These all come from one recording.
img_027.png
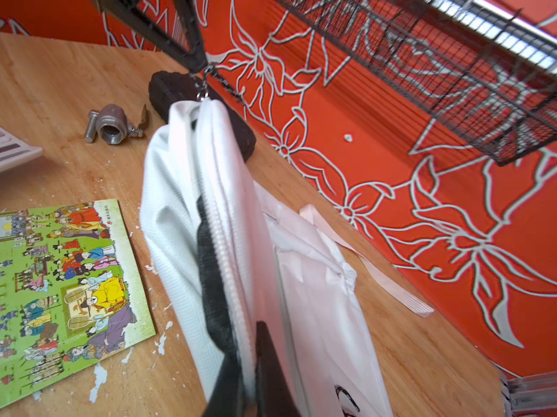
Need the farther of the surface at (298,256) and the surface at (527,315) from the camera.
The surface at (527,315)
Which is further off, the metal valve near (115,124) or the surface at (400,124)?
The surface at (400,124)
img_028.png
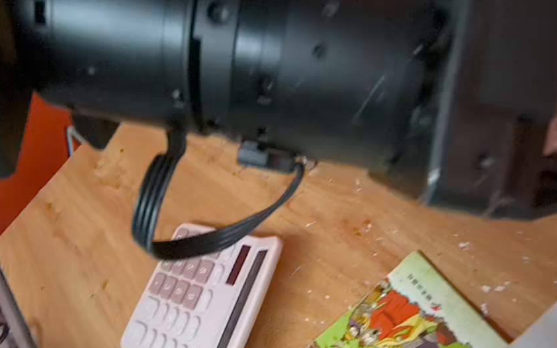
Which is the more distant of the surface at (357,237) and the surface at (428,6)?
The surface at (357,237)
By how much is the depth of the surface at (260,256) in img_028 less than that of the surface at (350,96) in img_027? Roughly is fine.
20 centimeters
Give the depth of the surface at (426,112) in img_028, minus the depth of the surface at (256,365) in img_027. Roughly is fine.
4 centimeters
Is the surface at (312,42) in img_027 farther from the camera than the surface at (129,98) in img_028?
Yes
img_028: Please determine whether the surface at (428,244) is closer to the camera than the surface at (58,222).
Yes
